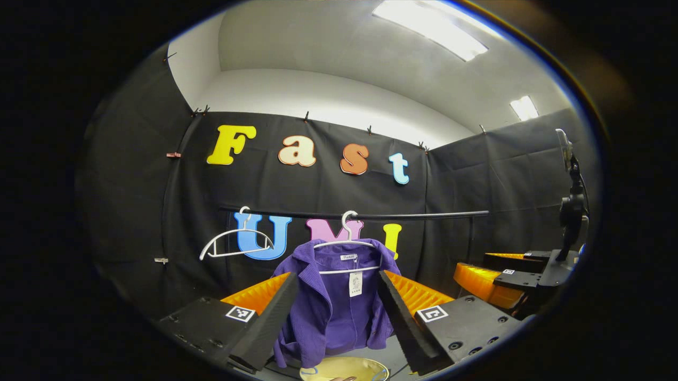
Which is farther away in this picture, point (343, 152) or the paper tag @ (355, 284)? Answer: Point (343, 152).
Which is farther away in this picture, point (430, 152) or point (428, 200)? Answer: Point (430, 152).
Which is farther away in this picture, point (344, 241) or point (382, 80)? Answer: Point (382, 80).
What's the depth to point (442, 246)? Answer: 944 millimetres.
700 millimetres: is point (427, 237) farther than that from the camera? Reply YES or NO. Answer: YES.
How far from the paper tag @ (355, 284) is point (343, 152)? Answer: 917 millimetres.
